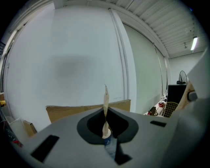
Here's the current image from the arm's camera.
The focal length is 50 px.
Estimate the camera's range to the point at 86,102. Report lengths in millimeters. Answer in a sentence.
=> The point at 86,102 lies at roughly 289 mm from the camera.
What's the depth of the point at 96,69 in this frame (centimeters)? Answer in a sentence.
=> From the lens, the point at 96,69 is about 31.0 cm away.
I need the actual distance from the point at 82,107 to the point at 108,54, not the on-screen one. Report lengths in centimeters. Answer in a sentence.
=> Measured in 3D, the distance from the point at 82,107 to the point at 108,54 is 39.4 cm.
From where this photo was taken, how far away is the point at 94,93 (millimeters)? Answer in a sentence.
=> The point at 94,93 has a depth from the camera of 306 mm.
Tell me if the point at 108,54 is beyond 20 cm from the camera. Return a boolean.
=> True
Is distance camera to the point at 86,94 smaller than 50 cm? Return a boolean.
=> True
